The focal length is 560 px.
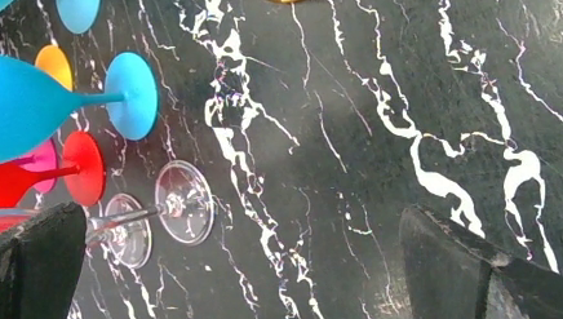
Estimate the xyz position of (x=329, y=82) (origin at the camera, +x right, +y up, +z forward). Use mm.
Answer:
(29, 48, 344)

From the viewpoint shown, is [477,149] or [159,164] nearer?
[477,149]

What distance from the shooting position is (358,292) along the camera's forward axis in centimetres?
35.3

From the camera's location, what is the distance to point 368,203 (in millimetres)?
338

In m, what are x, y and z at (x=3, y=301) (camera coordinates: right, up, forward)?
(-0.051, -0.026, 0.101)

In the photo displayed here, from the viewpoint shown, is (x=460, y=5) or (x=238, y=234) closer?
(x=460, y=5)

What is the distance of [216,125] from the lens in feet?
1.360

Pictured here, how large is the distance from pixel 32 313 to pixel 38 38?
523 mm

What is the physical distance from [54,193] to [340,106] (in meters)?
0.379

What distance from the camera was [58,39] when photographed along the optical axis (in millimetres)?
543

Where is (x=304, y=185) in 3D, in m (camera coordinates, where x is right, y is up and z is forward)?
(0.014, -0.017, 0.369)

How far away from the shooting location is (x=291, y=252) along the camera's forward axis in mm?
385

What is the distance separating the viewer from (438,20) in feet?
0.965

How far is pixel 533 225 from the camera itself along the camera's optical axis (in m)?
0.278

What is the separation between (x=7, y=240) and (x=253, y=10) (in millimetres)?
292

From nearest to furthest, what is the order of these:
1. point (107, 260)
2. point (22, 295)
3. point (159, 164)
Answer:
point (22, 295) < point (159, 164) < point (107, 260)

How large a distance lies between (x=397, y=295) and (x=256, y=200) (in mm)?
119

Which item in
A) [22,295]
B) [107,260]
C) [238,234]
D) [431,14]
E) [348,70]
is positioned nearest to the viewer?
[22,295]

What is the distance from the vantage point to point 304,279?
0.380m

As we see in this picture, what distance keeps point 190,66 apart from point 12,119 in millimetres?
132

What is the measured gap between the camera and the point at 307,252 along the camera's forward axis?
375 millimetres

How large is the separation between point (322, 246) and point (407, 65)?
12.9cm

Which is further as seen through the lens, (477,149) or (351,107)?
(351,107)
